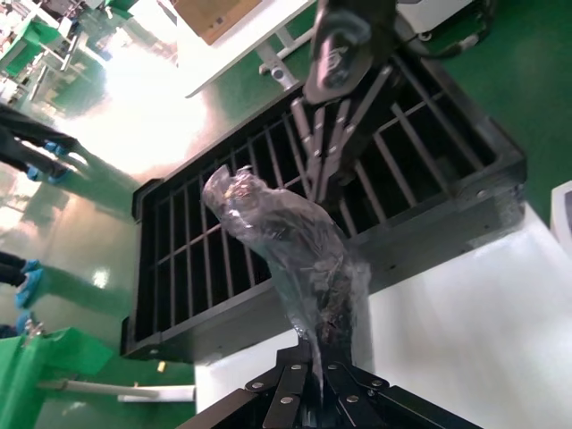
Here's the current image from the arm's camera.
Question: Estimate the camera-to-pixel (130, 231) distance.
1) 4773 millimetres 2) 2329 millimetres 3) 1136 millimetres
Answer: 2

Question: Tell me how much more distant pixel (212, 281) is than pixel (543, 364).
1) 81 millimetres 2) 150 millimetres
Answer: 2

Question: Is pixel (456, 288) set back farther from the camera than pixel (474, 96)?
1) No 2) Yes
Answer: 1

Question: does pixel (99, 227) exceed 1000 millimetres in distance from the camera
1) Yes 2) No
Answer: 1

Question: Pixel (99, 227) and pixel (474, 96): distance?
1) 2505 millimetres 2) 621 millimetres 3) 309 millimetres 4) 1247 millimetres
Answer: 1

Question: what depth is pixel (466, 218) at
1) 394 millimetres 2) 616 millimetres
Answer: 1

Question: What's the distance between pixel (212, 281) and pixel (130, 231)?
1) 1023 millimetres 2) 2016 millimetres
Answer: 2

